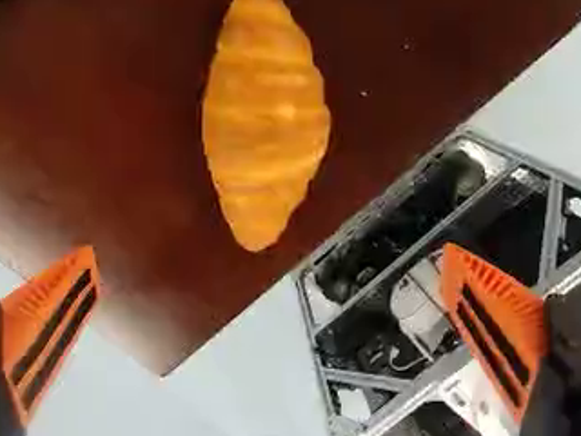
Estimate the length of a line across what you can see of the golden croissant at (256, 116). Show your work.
Real size ≈ 6.6 cm
Edge pixels: (202, 116), (329, 116)
Size in pixels = 329 − 202 = 127 px
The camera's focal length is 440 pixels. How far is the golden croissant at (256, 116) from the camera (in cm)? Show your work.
Depth = focal length × real size ÷ size in pixels = 440 × 6.6 ÷ 127 = 22.9 cm
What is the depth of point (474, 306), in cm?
15.2
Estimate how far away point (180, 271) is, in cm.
28.6
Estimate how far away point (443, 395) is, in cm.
60.0
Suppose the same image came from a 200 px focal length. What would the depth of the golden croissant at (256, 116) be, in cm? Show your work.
Depth = focal length × real size ÷ size in pixels = 200 × 6.6 ÷ 127 = 10.4 cm
